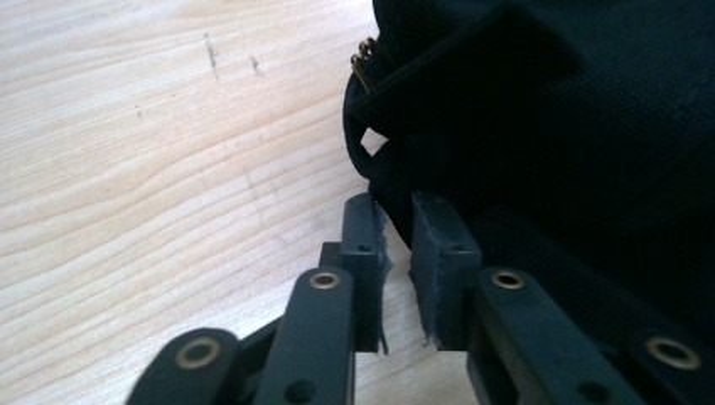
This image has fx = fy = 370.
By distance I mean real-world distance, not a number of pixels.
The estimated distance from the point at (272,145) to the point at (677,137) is 14.5cm.
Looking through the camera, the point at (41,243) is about 15.5cm away.
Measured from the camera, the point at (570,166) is 7.5cm away.
